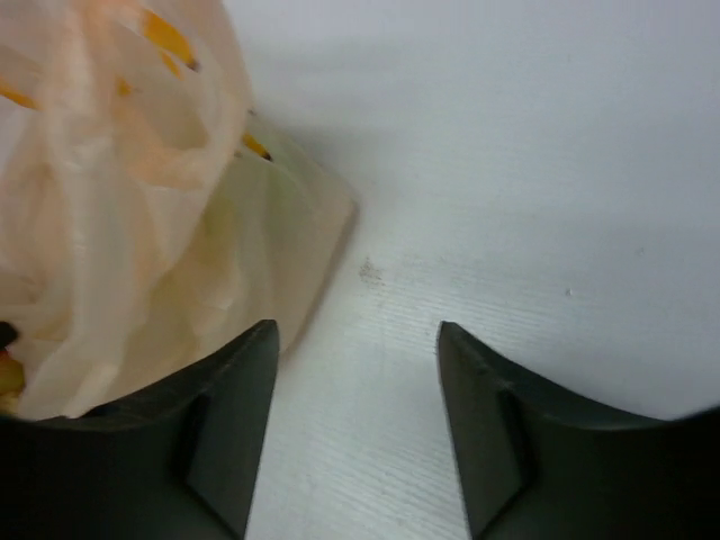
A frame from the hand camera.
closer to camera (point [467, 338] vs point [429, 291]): point [467, 338]
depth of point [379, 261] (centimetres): 25.3
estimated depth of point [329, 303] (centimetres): 26.0
